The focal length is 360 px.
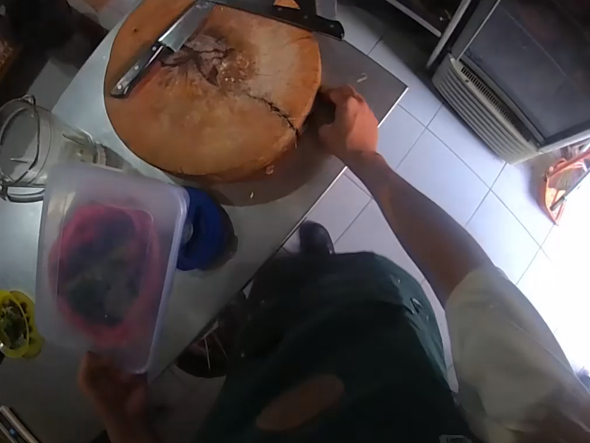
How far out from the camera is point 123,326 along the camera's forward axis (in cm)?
36.9

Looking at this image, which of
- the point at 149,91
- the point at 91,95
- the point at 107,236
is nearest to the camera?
the point at 107,236

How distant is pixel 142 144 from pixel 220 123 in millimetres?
142

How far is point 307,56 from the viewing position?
21.04 inches

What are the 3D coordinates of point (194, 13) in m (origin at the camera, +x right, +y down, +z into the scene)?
(-0.165, -0.376, 0.547)

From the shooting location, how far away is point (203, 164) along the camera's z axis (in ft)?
1.815

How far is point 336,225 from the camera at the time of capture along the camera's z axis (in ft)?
4.902

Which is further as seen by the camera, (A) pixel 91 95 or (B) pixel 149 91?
(A) pixel 91 95

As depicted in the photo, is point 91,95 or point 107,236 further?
point 91,95

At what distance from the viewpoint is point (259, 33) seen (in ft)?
1.766

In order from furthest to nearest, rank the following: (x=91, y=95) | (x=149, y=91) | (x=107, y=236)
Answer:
1. (x=91, y=95)
2. (x=149, y=91)
3. (x=107, y=236)

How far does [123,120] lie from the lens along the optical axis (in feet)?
1.813

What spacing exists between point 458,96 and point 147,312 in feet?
4.560

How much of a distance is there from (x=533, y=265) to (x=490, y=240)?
29.4cm

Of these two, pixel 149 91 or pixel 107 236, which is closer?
pixel 107 236

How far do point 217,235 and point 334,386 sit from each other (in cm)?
36.8

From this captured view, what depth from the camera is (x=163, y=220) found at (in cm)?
36.1

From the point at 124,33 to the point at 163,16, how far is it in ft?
0.279

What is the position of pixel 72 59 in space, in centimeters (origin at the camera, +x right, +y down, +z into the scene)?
(-122.7, -93.9, 159.2)

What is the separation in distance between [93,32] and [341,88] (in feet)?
5.686

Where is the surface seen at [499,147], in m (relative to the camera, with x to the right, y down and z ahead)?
(0.901, -0.301, 1.344)

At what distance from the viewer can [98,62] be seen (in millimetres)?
645

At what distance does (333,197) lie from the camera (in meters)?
1.539
